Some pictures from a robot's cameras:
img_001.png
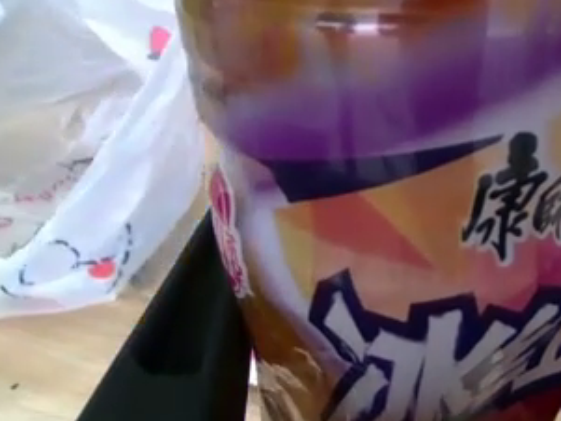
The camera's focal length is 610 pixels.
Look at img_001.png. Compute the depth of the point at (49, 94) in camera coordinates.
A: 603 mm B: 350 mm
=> A
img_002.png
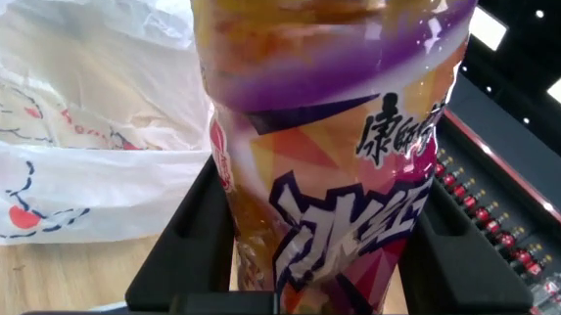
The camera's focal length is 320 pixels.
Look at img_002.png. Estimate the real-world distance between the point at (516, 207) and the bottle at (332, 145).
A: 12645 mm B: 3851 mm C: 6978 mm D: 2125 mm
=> D
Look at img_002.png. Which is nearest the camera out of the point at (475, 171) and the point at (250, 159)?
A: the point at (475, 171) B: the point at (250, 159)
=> B
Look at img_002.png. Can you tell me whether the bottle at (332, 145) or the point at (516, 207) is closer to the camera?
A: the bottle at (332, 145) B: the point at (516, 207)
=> A
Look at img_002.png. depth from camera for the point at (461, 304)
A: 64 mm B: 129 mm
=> A
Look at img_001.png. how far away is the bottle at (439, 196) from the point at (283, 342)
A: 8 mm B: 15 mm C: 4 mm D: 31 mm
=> D
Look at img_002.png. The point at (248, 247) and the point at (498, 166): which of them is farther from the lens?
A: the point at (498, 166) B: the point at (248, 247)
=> A
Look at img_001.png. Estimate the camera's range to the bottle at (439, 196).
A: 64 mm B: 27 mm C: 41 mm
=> A
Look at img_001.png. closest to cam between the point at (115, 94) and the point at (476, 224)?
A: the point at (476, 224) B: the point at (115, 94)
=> A
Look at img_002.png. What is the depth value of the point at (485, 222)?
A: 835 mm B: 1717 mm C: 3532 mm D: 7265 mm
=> B
